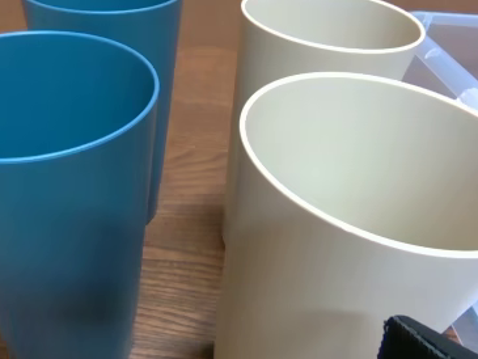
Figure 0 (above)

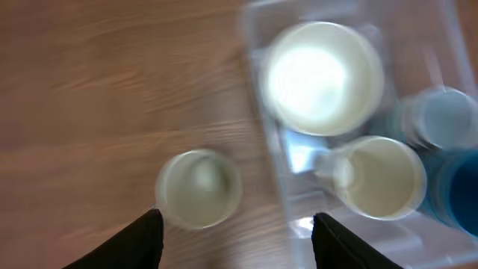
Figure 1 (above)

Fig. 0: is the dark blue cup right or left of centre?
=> Left
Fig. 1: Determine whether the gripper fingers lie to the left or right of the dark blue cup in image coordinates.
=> Left
